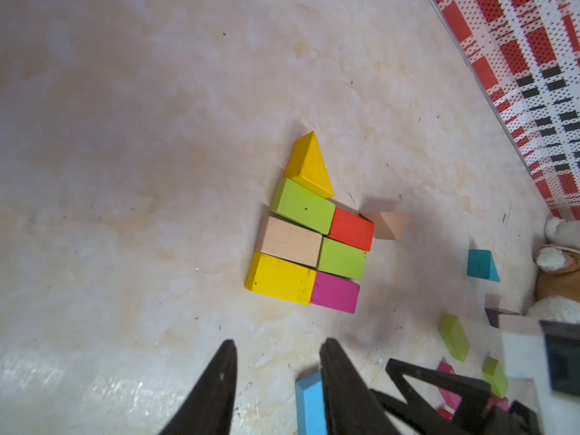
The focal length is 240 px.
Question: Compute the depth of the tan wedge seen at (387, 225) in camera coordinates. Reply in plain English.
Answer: I'd say 10.3 inches.

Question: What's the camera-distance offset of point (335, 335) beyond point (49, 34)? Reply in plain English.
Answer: It's 4.7 inches farther away.

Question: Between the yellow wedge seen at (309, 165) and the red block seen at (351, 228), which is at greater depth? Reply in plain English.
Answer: The red block sits farther back.

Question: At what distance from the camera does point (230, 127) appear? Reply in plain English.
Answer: Its depth is about 7.9 inches.

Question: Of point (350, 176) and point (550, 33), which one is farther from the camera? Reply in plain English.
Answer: Looks like point (550, 33).

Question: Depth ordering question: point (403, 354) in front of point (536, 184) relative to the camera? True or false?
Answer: True.

